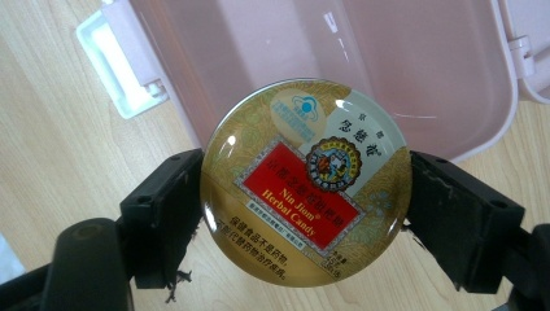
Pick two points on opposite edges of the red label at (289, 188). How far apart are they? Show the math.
True span: about 3.3 cm
Edge pixels: (261, 162), (339, 233)
Span in pixels = sqrt((339 - 261)^2 + (233 - 162)^2) = 105 px
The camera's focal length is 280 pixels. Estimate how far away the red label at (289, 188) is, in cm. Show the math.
Distance from the camera = focal length * true span / span in pixels = 280 * 3.3 / 105 = 8.8 cm
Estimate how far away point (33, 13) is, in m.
0.21
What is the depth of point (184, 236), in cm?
8.1
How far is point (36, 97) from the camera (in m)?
0.22
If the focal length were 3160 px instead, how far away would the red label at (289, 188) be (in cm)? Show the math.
Distance from the camera = focal length * true span / span in pixels = 3160 * 3.3 / 105 = 99.3 cm
